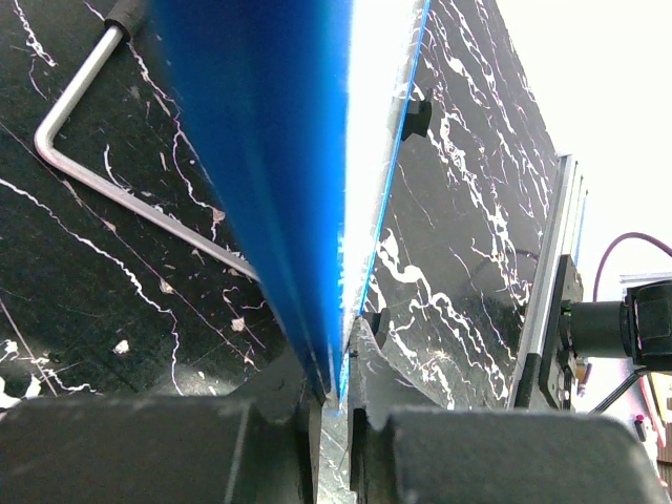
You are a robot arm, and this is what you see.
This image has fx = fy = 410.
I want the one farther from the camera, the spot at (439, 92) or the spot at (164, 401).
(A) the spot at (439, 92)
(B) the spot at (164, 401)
A
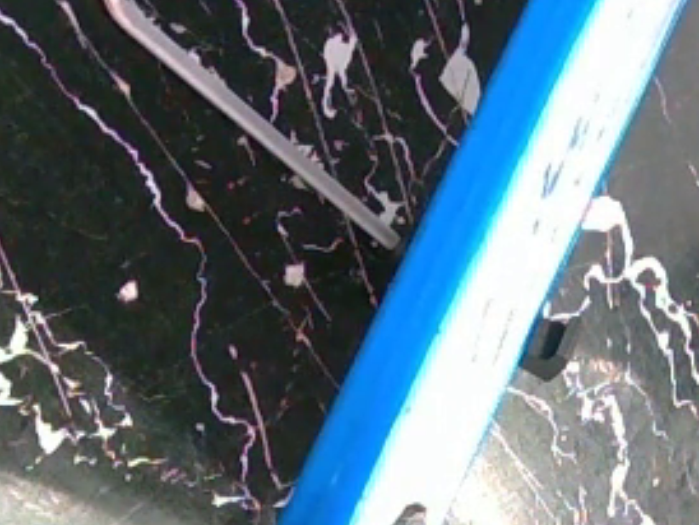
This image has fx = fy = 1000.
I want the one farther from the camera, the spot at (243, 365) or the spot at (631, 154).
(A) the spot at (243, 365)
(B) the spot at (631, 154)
B
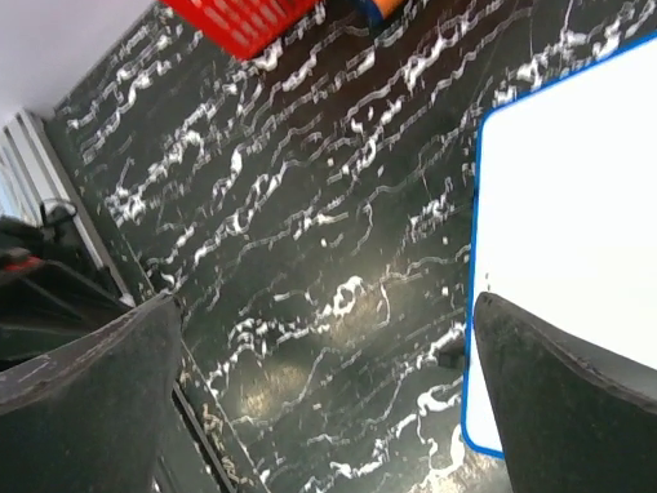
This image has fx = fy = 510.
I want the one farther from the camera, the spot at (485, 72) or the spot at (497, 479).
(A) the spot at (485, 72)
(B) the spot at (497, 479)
A
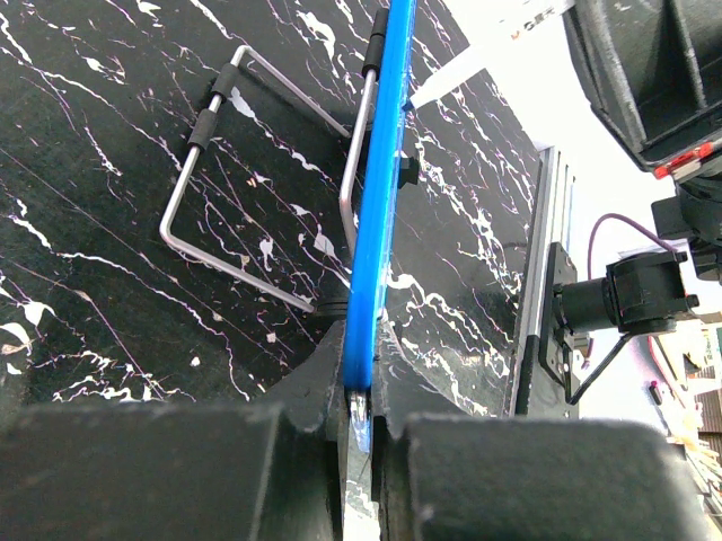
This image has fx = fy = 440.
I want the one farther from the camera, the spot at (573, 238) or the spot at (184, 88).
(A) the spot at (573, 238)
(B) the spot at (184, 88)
A
